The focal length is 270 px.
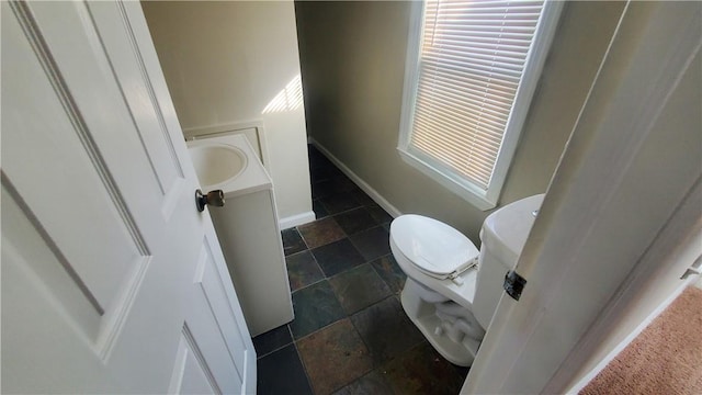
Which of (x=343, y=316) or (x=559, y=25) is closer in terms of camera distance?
(x=559, y=25)

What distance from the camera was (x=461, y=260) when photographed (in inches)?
47.9

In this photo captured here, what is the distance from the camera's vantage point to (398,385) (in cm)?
121

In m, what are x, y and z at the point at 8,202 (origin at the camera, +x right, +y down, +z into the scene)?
(-0.28, 0.00, 0.23)

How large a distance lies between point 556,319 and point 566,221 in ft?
0.60

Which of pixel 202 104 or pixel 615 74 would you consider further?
pixel 202 104

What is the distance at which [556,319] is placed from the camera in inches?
18.3

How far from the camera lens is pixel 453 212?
1681mm

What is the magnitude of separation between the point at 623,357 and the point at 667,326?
353 mm

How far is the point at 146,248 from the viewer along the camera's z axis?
1.43ft

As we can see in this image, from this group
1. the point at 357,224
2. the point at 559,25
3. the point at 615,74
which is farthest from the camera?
the point at 357,224

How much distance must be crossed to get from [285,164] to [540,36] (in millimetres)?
1512

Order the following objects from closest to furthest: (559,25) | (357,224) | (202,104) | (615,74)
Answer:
(615,74) → (559,25) → (202,104) → (357,224)

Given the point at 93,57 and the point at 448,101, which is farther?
the point at 448,101

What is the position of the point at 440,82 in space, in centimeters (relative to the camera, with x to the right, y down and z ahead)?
(50, -64, 152)

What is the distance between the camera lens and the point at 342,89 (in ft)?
8.28

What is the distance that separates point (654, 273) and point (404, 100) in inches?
62.8

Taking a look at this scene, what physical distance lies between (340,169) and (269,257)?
183 cm

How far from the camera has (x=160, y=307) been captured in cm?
45

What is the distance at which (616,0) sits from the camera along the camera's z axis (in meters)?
0.83

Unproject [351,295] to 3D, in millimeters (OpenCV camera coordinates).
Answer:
(3, 573, 1603)

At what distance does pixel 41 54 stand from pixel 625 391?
195cm

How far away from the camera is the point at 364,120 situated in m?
2.31
